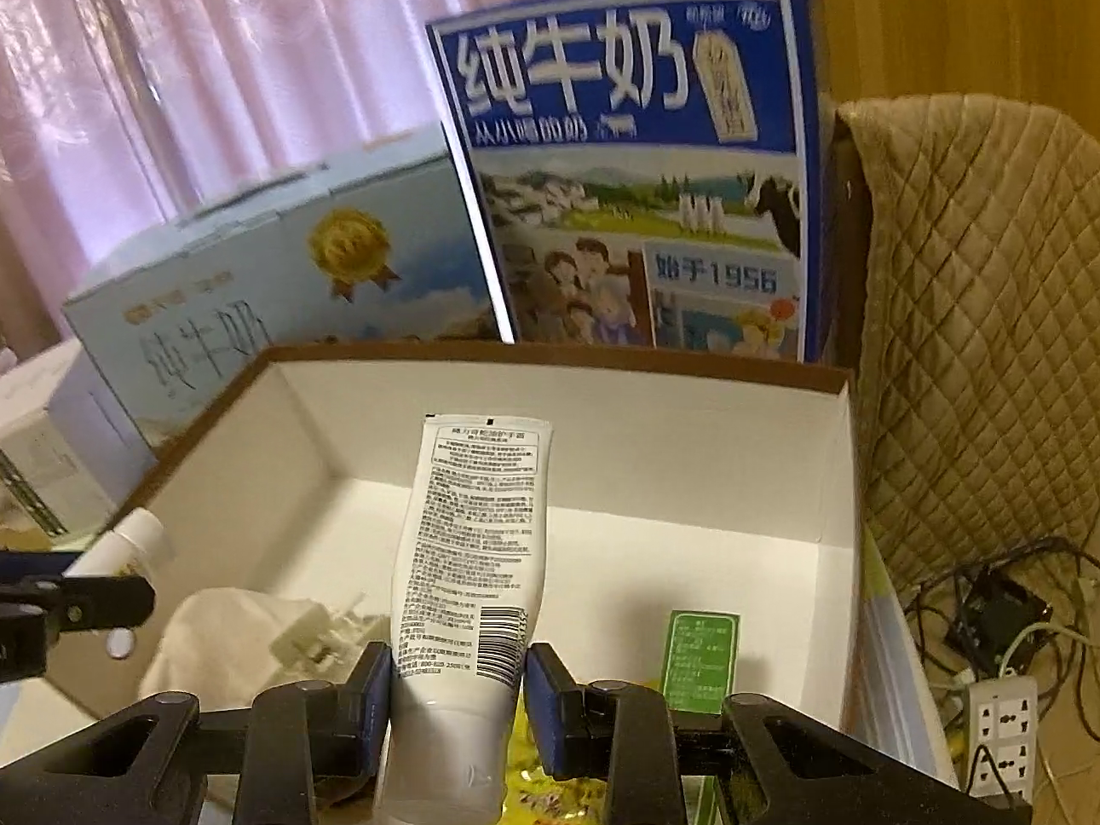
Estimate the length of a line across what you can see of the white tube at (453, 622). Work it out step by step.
Real size: about 3.4 cm
Opposite edges: (390, 617), (534, 629)
Apparent size = sqrt((534 - 390)^2 + (629 - 617)^2) = 144 px
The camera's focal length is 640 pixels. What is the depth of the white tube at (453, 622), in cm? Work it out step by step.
Distance = focal length * real size / apparent size = 640 * 3.4 / 144 = 15.1 cm
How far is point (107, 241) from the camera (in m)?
1.280
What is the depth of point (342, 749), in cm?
9.7
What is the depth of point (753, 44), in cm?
21.9
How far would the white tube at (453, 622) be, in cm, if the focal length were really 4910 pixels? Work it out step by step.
Distance = focal length * real size / apparent size = 4910 * 3.4 / 144 = 115.9 cm
